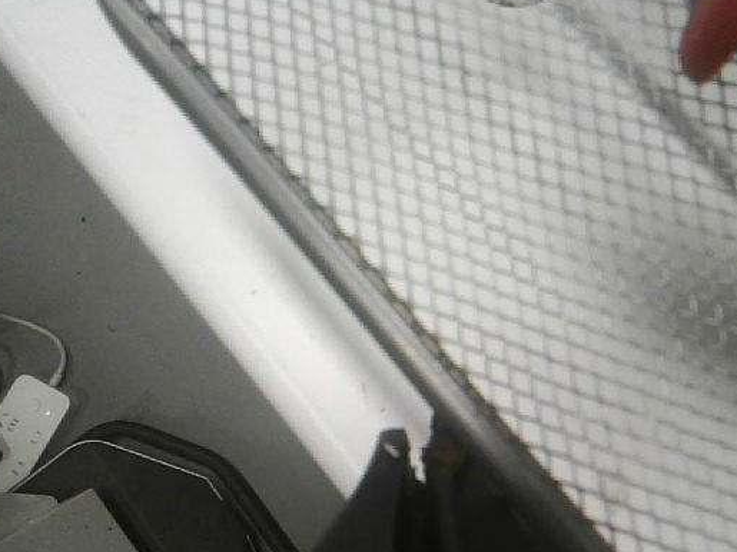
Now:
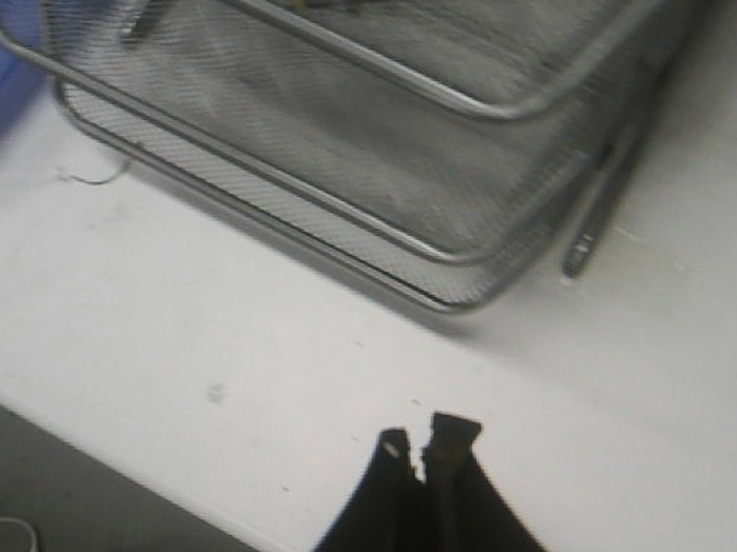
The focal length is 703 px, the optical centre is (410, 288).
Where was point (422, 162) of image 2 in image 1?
out of view
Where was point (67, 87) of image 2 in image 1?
out of view
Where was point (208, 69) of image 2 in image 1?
out of view
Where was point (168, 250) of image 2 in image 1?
[594, 177]
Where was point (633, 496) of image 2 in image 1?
out of view
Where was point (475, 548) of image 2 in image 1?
on the gripper
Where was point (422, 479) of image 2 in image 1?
on the gripper
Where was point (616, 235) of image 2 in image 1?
out of view
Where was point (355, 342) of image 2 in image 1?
out of view
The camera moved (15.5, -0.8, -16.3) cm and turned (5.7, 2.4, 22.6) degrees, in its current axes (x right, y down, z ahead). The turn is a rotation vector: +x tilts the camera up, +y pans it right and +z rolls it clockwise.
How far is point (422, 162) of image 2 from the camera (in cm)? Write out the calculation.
Match in image 1: out of view, so can't triangulate
Depth by eye ≈ 36.2 cm
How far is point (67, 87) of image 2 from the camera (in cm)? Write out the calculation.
Match in image 1: out of view, so can't triangulate
Depth by eye ≈ 34.3 cm
